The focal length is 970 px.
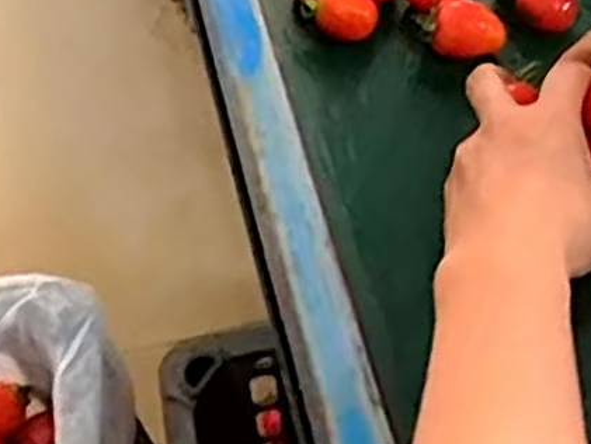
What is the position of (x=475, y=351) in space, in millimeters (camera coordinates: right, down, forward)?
(63, 45, 335)

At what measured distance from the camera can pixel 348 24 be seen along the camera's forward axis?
0.509 m

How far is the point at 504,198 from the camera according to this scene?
0.387m

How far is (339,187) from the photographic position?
0.473 metres

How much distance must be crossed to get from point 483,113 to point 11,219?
0.558 m

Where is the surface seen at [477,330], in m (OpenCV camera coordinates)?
(0.065, 0.038, 0.342)

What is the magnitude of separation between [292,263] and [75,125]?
56.1cm

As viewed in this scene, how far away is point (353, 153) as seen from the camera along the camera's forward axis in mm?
488

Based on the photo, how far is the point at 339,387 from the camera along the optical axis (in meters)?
0.371

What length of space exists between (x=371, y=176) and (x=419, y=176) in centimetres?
2.6

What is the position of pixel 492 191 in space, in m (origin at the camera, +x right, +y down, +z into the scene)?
(0.082, -0.012, 0.395)

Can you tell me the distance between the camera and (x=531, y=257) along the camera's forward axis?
363mm

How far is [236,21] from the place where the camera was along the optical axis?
46.3cm

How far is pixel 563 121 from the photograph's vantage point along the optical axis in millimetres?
410

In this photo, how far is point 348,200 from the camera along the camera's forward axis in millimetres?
470
